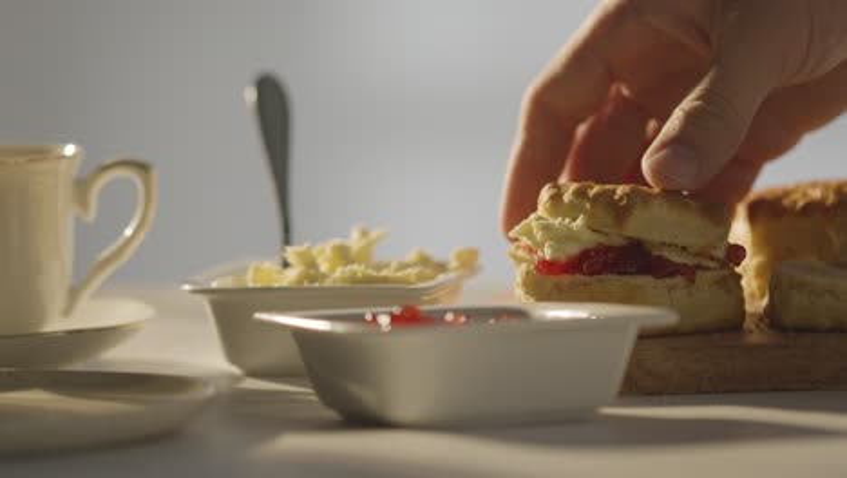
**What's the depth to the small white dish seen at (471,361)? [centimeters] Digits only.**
56.8

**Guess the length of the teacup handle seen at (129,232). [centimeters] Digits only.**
5.1

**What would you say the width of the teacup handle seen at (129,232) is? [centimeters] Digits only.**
2.3

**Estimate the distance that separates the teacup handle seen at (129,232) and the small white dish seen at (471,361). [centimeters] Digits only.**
20.8

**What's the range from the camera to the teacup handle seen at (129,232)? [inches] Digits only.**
29.3

